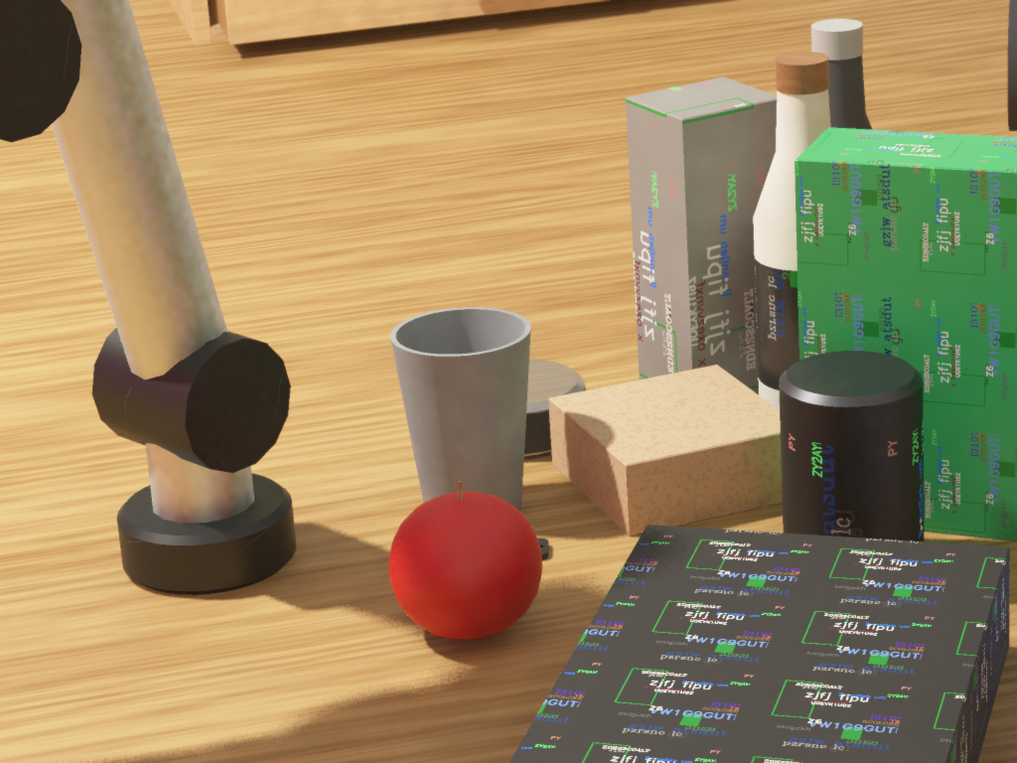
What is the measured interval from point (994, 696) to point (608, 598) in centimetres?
19.0

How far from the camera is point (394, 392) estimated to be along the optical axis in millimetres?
1746

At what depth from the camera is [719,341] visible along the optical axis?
5.421 feet

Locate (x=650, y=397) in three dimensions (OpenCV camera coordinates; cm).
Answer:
(8.2, 0.9, 159.3)

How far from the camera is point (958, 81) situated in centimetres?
234.5

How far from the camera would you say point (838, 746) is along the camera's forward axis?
3.851 feet

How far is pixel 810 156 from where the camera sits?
4.774ft

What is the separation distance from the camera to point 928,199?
4.696 ft

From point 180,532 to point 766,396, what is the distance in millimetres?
360

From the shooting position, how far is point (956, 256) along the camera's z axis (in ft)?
4.713

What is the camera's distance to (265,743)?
132.3cm

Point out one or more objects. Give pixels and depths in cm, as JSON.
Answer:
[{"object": "box", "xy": [697, 224], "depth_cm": 162.0}]

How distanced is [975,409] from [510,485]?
262 mm

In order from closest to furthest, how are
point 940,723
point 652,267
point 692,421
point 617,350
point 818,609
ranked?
point 940,723 < point 818,609 < point 692,421 < point 652,267 < point 617,350

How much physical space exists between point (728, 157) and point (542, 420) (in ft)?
0.620

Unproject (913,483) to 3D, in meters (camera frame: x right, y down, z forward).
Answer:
(0.209, 0.053, 1.423)

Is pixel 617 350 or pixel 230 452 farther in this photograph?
pixel 617 350

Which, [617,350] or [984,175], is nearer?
[984,175]
